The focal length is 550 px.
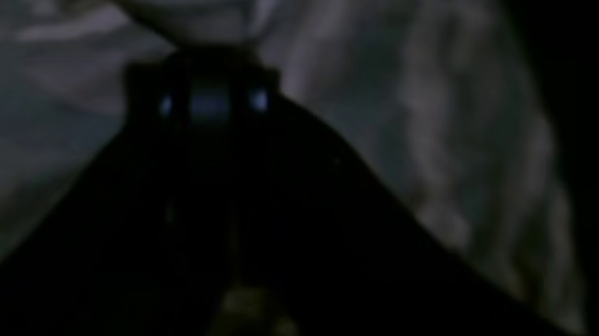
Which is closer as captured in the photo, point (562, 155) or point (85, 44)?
point (85, 44)

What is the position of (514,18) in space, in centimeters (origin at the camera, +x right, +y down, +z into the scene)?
(10.1, -7.2, 27.3)

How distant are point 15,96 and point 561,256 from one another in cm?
23.3

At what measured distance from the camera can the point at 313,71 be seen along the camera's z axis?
0.231 meters

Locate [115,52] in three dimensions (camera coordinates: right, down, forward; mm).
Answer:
(-70, -44, 201)

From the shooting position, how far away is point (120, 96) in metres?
0.200

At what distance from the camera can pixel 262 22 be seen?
8.88 inches

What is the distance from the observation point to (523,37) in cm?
27.3

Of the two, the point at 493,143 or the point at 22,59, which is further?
the point at 493,143

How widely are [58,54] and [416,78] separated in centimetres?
15.1

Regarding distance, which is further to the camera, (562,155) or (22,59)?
(562,155)

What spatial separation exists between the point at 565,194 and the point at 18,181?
0.230 m

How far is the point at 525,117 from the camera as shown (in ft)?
0.873

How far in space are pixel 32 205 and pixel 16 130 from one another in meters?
0.027

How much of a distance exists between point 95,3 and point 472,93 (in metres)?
0.168

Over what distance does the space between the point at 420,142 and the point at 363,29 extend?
54 millimetres

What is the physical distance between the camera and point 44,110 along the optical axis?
0.189m

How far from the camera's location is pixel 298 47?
230mm

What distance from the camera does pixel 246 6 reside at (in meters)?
0.224

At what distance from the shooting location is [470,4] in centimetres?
26.5

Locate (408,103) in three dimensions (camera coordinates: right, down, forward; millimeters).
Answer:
(46, -29, 245)
